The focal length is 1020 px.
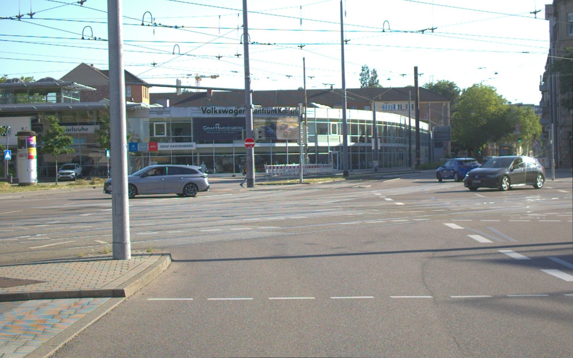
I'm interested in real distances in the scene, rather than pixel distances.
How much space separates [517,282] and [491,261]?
102 inches

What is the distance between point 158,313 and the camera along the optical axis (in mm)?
10579

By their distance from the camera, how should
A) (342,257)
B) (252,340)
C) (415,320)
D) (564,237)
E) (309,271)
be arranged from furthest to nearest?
(564,237)
(342,257)
(309,271)
(415,320)
(252,340)

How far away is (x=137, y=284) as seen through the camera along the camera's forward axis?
12.0 meters

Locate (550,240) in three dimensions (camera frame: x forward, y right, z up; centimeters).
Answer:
(1971, 513, -125)

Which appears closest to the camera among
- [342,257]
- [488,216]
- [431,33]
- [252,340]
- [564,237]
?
[252,340]

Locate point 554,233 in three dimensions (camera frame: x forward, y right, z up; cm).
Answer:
(2117, 558, -119)

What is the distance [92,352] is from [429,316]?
3.68 metres

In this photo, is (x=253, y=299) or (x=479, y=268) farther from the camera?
(x=479, y=268)

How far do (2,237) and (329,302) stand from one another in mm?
11958

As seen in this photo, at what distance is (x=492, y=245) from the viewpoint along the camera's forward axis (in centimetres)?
1870

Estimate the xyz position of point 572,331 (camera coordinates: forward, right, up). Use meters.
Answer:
(9.62, 2.71, -1.46)

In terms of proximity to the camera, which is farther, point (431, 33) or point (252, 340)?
point (431, 33)

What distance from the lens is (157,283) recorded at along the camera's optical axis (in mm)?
12962

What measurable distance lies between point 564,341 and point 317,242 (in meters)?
10.4

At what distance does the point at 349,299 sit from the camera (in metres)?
11.7

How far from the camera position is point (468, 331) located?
31.1ft

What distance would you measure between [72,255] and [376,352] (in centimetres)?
947

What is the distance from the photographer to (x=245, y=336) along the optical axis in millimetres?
9153

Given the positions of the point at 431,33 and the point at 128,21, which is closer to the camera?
the point at 128,21

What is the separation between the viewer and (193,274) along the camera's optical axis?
1408 cm

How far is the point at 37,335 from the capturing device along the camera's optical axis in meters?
9.05

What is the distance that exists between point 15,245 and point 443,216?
11.4 m
